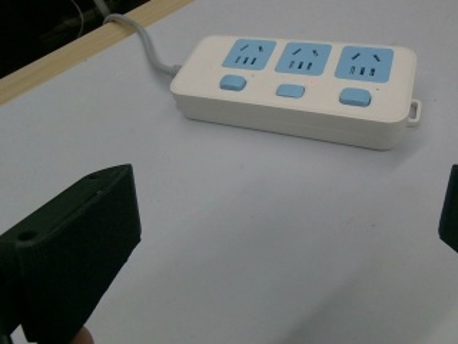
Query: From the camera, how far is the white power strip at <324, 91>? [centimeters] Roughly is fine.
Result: About 20 cm from the camera.
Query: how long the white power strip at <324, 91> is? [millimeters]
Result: 163 mm, roughly.
